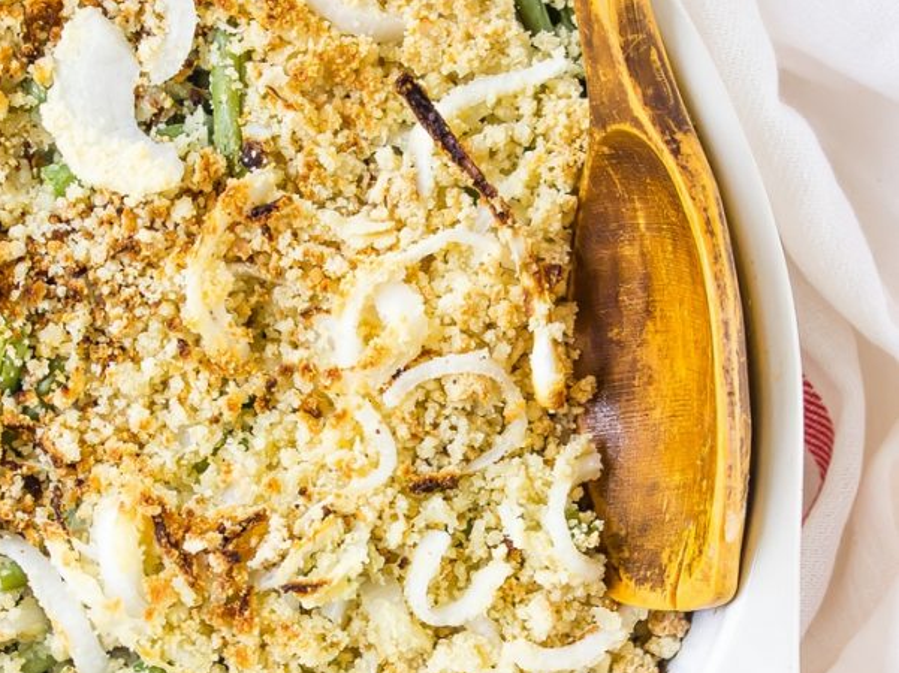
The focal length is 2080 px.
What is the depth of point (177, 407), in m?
0.451
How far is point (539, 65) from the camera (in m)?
0.455
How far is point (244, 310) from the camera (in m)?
0.453
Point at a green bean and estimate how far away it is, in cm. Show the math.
Position in the image: (228, 99)
Opposite edges: (223, 29), (235, 175)
Size in the image = sqrt((235 - 223)**2 + (175 - 29)**2) = 146 px
Physical size ~ 3.2 cm
Depth = focal length * physical size / size in the image = 2080 * 3.2 / 146 = 45.6 cm
